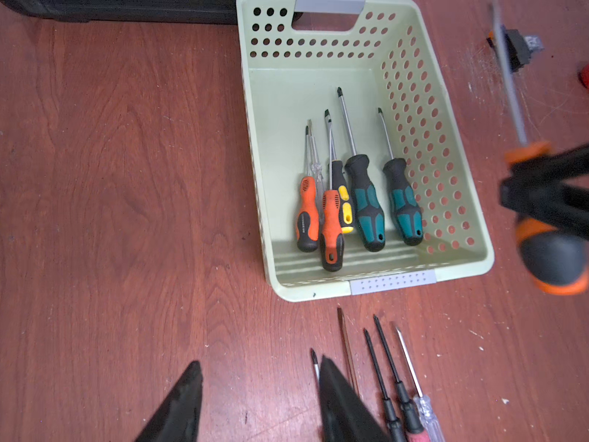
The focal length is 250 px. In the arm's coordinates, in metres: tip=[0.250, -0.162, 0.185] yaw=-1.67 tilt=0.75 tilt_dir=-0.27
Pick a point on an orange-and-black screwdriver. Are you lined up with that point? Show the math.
Orange-and-black screwdriver: pixel (554, 260)
Spot straight below the gripper: (240, 320)
Error right in the picture: about 0.160 m
Error up in the picture: about 0.040 m
Picture right, in the arm's axes = (cos(yaw), sin(yaw)) = (cos(-1.67), sin(-1.67)) = (-0.099, -0.995)
Picture up, in the arm's axes = (-sin(yaw), cos(yaw)) = (0.995, -0.099)
Move = error right * picture right + error up * picture up = 0.160 * (-0.099, -0.995) + 0.040 * (0.995, -0.099) = (0.024, -0.163) m
New position = tip + move = (0.250, -0.162) + (0.024, -0.163) = (0.274, -0.325) m
Distance to move = sqrt(0.024^2 + (-0.163)^2) = 0.165 m
Lined up (within 0.02 m)? 0.165 >= 0.02, so no
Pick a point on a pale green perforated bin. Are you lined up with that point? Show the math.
Pale green perforated bin: pixel (316, 294)
Spot straight below the gripper: (240, 320)
Error right in the picture: about 0.057 m
Error up in the picture: about 0.024 m
Picture right, in the arm's axes = (cos(yaw), sin(yaw)) = (cos(-1.67), sin(-1.67)) = (-0.099, -0.995)
Picture up, in the arm's axes = (-sin(yaw), cos(yaw)) = (0.995, -0.099)
Move = error right * picture right + error up * picture up = 0.057 * (-0.099, -0.995) + 0.024 * (0.995, -0.099) = (0.018, -0.059) m
New position = tip + move = (0.250, -0.162) + (0.018, -0.059) = (0.268, -0.221) m
Distance to move = sqrt(0.018^2 + (-0.059)^2) = 0.062 m
Lined up (within 0.02 m)? 0.062 >= 0.02, so no
